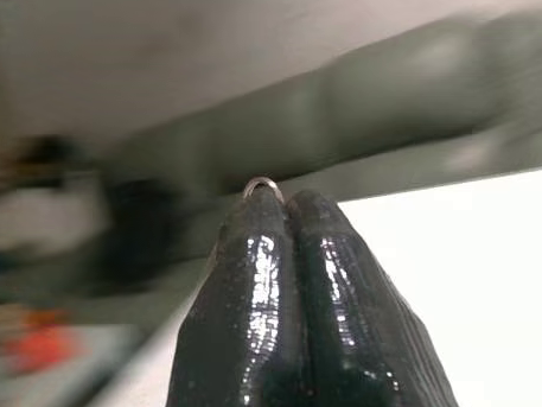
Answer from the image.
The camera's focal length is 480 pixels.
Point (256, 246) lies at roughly 0.071 meters from the camera.
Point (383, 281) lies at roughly 0.069 meters from the camera.
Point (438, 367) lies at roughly 0.063 meters from the camera.
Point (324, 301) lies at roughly 0.065 meters from the camera.
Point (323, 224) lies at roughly 0.078 meters from the camera.
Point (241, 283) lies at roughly 0.065 meters from the camera.
